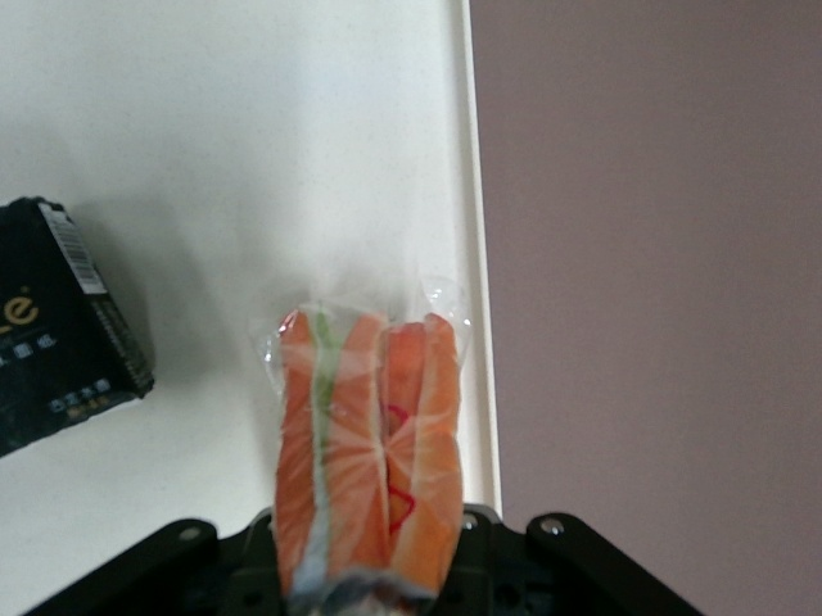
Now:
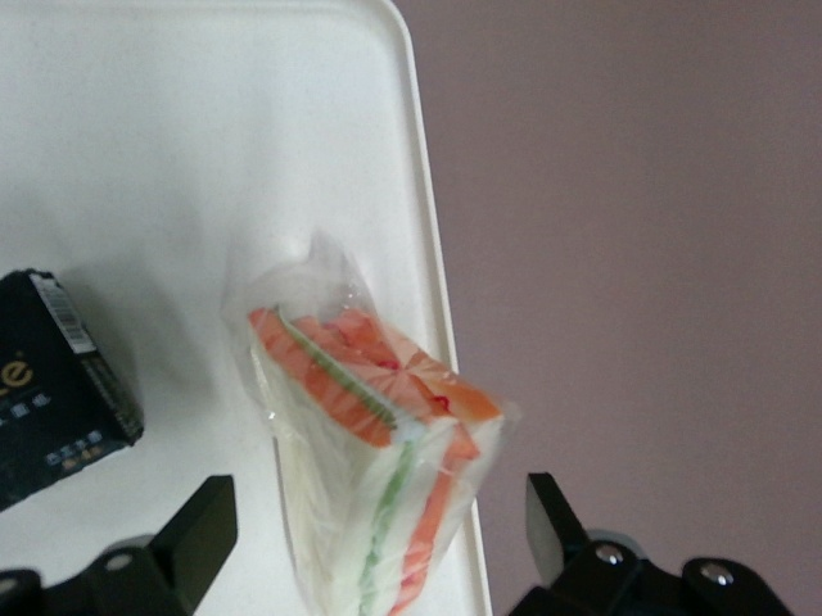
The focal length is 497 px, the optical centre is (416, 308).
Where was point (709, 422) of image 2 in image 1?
[744, 418]
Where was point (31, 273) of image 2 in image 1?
[40, 203]
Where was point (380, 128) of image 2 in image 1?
[426, 75]
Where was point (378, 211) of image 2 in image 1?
[417, 165]
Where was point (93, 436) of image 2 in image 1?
[100, 385]
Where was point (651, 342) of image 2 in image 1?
[692, 329]
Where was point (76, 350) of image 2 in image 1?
[86, 291]
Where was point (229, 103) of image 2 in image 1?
[264, 32]
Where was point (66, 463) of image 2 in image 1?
[70, 412]
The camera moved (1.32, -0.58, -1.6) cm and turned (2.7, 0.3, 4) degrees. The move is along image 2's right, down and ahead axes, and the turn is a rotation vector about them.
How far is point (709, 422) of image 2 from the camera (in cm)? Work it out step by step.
Match in image 1: (744, 418)
Lens distortion: small
Corrected for the turn = (744, 418) rotated by (-2.7, -0.3, -4) degrees = (751, 419)
Disparity in x = 751 - 709 = 42 px
Pixels from centre = 751 - 416 = 335 px
Depth = (focal length * move right - pixels from centre * move ahead) / disparity = (497 * 1.32 - 335 * (-1.6)) / 42 = (656.04 - (-536)) / 42 = 1192.04 / 42 = 28.4 cm
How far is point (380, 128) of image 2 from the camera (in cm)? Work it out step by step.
Match in image 1: (426, 75)
Lens distortion: small
Corrected for the turn = (426, 75) rotated by (-2.7, -0.3, -4) degrees = (408, 103)
Disparity in x = 408 - 380 = 28 px
Pixels from centre = 408 - 416 = -8 px
Depth = (focal length * move right - pixels from centre * move ahead) / disparity = (497 * 1.32 - (-8) * (-1.6)) / 28 = (656.04 - 12.8) / 28 = 643.24 / 28 = 23.0 cm
